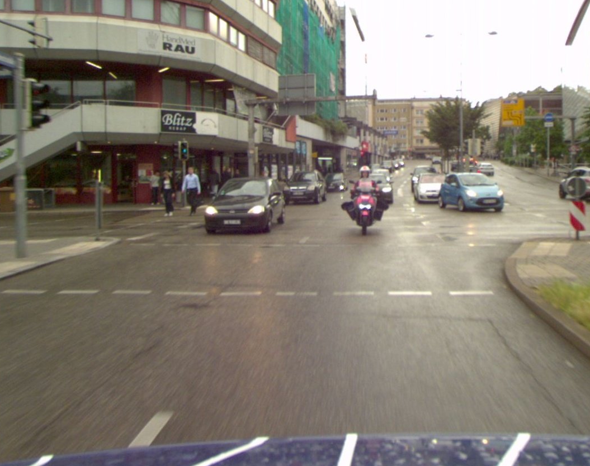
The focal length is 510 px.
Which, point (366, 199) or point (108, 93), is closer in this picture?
point (366, 199)

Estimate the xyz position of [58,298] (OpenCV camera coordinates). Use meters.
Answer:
(-3.12, 0.84, 7.41)

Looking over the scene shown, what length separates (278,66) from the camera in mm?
39998

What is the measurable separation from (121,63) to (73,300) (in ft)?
63.5

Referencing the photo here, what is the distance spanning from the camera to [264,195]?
1464 centimetres

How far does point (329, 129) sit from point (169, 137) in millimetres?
33847

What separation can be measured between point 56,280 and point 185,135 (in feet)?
57.5

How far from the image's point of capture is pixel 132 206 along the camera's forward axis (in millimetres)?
25929

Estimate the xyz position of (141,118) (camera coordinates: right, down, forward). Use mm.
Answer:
(-6900, -5355, 23923)

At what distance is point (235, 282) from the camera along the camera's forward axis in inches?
314

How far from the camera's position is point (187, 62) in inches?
973

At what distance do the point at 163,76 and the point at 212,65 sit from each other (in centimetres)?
268

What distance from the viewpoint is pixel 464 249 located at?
10294 millimetres

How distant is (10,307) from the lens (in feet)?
23.1

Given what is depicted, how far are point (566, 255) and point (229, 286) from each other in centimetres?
608

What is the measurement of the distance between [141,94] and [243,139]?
5795mm

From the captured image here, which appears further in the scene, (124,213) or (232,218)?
(124,213)

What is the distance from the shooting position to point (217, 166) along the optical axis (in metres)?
32.2

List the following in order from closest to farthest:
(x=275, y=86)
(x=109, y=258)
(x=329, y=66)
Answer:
(x=109, y=258) < (x=275, y=86) < (x=329, y=66)

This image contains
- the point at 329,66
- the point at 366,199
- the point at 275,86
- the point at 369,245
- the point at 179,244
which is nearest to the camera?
the point at 369,245

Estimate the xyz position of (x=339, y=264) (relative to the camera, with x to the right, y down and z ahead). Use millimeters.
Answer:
(847, 522, 9143)

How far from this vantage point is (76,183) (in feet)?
93.5

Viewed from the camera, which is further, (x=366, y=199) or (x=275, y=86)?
(x=275, y=86)
